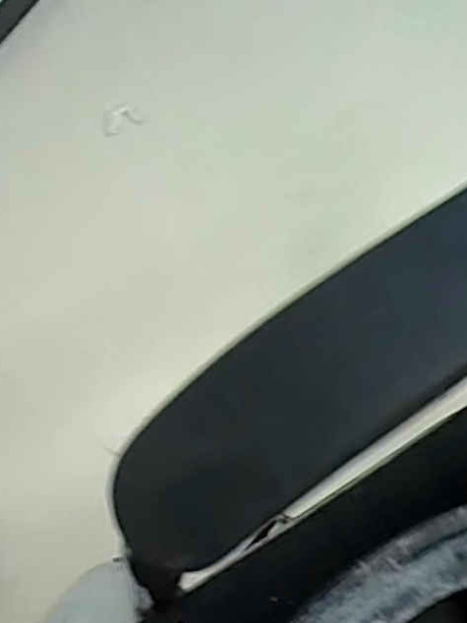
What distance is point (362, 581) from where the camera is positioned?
0.917 feet

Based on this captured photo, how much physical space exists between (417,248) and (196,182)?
0.866 m

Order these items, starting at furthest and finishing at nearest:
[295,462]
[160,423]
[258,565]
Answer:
[258,565], [160,423], [295,462]

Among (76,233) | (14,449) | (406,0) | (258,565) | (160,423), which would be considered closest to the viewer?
(160,423)

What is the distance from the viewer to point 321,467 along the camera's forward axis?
0.182m

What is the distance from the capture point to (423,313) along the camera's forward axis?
0.179 m

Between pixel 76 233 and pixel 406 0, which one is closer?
pixel 76 233

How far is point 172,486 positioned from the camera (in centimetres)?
20.0

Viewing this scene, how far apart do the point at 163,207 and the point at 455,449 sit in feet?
2.268

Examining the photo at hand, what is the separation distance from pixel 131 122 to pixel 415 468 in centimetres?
79.0

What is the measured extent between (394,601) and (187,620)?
4.21 inches

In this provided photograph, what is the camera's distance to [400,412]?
0.182m

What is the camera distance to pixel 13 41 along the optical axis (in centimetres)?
109.5

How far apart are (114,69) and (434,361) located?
3.143 feet

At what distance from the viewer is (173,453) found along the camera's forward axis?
20.0 cm

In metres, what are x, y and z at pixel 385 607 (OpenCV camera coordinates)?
(0.063, 0.124, 0.288)

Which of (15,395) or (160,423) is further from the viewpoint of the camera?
(15,395)

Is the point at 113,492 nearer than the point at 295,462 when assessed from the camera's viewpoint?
No

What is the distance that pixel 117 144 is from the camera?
1038 millimetres

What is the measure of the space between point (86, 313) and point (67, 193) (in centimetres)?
18.4

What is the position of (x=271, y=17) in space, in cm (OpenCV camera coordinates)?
(6.5, -49.2, 120.0)

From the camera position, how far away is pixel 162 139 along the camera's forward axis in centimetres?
105.2

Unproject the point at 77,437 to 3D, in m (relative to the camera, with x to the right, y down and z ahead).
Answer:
(-0.186, 0.152, 0.859)
